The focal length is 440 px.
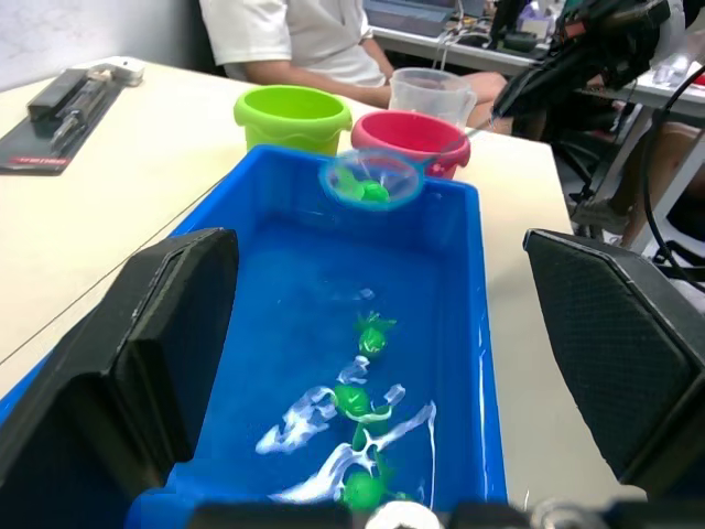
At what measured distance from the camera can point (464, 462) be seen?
0.176 metres

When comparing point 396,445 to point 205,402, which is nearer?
point 205,402

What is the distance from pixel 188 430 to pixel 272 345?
20.3 centimetres

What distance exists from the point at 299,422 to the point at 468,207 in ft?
0.601

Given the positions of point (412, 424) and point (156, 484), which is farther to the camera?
point (412, 424)

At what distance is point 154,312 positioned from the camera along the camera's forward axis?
0.198ft

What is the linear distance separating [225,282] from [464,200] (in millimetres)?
259

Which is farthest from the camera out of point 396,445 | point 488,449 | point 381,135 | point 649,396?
point 381,135

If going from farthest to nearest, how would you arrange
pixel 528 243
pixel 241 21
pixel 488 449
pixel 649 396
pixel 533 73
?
1. pixel 241 21
2. pixel 533 73
3. pixel 488 449
4. pixel 528 243
5. pixel 649 396

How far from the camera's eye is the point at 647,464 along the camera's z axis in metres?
0.063

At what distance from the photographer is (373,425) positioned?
230 millimetres

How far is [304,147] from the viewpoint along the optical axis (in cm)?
38.7

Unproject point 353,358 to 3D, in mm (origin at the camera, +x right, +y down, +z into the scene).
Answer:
(3, 58, 266)

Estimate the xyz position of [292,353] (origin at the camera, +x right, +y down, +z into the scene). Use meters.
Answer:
(-0.035, 0.055, 0.265)

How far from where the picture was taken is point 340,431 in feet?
0.741

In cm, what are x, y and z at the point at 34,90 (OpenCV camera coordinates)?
(-43.4, -24.0, 58.9)

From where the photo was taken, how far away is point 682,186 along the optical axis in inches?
43.63

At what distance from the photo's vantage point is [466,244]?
0.910ft

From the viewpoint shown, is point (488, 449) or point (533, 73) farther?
point (533, 73)

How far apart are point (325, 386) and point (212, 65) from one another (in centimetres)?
90.4

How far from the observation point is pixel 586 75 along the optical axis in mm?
292

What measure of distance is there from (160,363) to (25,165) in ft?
1.611

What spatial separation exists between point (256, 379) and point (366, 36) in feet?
3.366
